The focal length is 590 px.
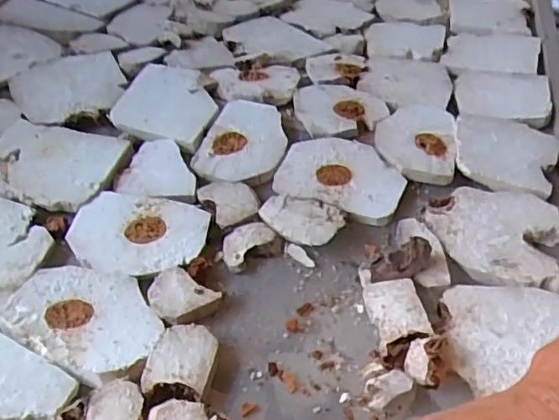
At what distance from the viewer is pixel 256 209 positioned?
497mm

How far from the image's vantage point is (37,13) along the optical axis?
0.671 meters

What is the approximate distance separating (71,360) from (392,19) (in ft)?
1.866

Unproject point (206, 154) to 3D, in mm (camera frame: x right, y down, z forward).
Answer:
(-67, -51, 534)

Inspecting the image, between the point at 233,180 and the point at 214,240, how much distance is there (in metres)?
0.063

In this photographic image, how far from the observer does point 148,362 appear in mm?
388

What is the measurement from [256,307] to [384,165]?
18.5cm

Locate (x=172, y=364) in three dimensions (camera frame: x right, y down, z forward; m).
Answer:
(-0.071, 0.103, 0.388)

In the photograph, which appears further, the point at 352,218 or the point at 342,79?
the point at 342,79

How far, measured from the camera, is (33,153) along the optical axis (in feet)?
1.716

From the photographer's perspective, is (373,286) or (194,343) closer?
(194,343)

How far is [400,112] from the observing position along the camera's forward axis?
0.592 meters

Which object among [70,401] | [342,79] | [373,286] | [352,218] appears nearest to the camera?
[70,401]

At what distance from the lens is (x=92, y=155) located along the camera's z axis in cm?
52.4

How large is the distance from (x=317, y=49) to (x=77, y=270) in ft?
1.280

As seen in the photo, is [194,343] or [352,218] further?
[352,218]

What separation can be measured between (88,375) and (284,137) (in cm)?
27.4

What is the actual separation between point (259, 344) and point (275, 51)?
0.380 m

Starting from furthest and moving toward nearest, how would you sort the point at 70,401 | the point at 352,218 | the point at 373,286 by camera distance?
the point at 352,218
the point at 373,286
the point at 70,401

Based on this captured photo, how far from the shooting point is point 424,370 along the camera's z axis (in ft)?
1.292

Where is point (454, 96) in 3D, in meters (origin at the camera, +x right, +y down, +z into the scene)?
(0.184, -0.119, 0.616)

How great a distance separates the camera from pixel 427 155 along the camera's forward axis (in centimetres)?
54.0

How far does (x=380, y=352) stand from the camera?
0.407 metres
